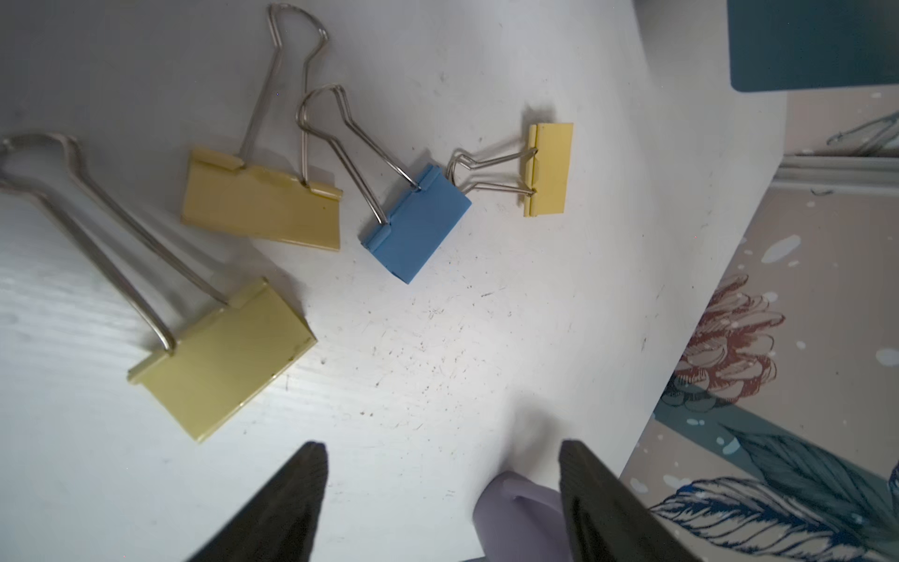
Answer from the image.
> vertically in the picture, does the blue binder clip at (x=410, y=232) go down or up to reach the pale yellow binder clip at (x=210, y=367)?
down
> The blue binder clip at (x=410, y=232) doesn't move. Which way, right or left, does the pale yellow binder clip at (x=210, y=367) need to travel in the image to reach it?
right
